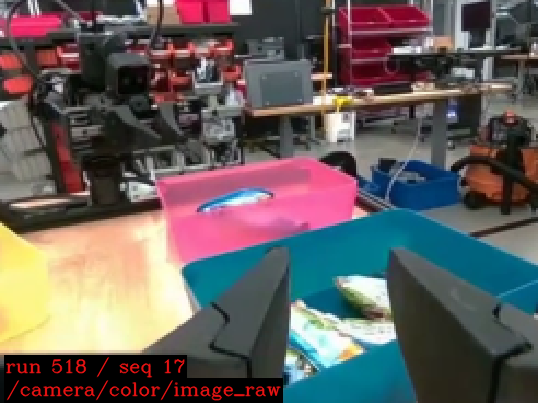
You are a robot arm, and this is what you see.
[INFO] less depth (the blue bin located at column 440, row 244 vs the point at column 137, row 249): blue bin located at column 440, row 244
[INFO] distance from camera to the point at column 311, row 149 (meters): 3.11
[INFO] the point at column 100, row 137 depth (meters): 0.55
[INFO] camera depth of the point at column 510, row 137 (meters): 2.21
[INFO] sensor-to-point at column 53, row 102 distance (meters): 0.79
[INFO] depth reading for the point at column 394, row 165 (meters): 2.62
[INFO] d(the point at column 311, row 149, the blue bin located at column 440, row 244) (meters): 2.73
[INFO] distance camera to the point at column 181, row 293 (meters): 0.47
